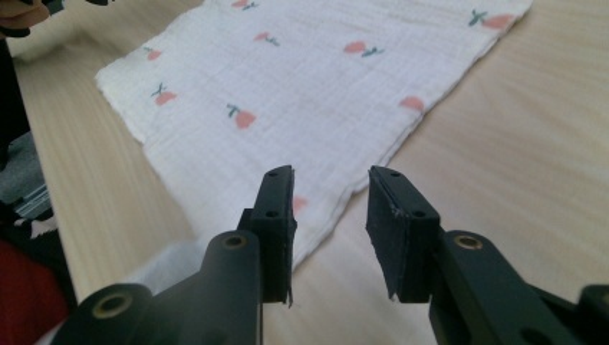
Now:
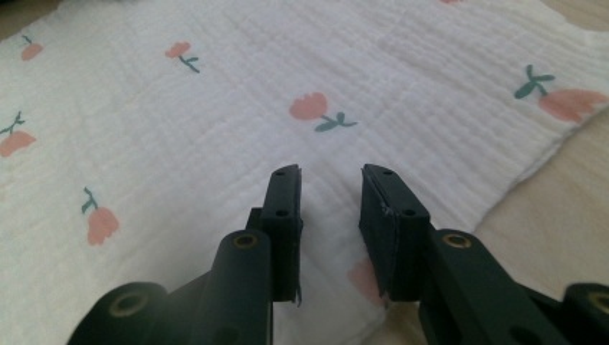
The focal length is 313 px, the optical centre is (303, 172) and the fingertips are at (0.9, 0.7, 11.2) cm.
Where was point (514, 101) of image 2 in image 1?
[467, 27]
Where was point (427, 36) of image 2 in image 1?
[415, 7]
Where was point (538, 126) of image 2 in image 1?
[481, 35]
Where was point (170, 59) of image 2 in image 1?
[258, 41]
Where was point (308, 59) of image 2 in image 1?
[346, 28]
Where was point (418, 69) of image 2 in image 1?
[413, 23]
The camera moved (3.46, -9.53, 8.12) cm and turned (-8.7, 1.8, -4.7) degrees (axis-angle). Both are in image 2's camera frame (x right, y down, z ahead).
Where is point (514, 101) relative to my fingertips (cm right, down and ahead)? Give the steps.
Match in image 1: (467, 27)
Lens distortion: small
Corrected for the turn = (467, 27) rotated by (8.7, -1.8, 4.7) degrees = (482, -17)
Shift in y = -17 - 101 = -118 px
Pixels from centre = -17 - 172 = -189 px
Depth = (focal length × move down - pixels from centre × move ahead) / shift = (313 × (-9.53) - (-189) × 8.12) / (-118) = (-2982.89 - (-1534.68)) / (-118) = -1448.21 / (-118) = 12.3 cm
Right of the camera = (x - centre x) × depth / focal length = (514 - 303) × 12.3 / 313 = 8.3 cm
Down from the camera = (y - centre y) × depth / focal length = (101 - 172) × 12.3 / 313 = -2.8 cm
Offset = (right, down, depth) - fingertips = (8.3, -2.8, 12.3) - (0.9, 0.7, 11.2) = (7.4, -3.5, 1.1) cm
Is that point where the fingertips would close? no
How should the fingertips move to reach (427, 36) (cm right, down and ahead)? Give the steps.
Match in image 1: (415, 7)
Lens distortion: small
Corrected for the turn = (415, 7) rotated by (8.7, -1.8, 4.7) degrees = (430, -46)
Shift in y = -46 - 36 = -82 px
Pixels from centre = -46 - 172 = -218 px
Depth = (focal length × move down - pixels from centre × move ahead) / shift = (313 × (-9.53) - (-218) × 8.12) / (-82) = (-2982.89 - (-1770.16)) / (-82) = -1212.73 / (-82) = 14.8 cm
Right of the camera = (x - centre x) × depth / focal length = (427 - 303) × 14.8 / 313 = 5.9 cm
Down from the camera = (y - centre y) × depth / focal length = (36 - 172) × 14.8 / 313 = -6.4 cm
Offset = (right, down, depth) - fingertips = (5.9, -6.4, 14.8) - (0.9, 0.7, 11.2) = (5.0, -7.1, 3.6) cm
Is that point where the fingertips would close? no
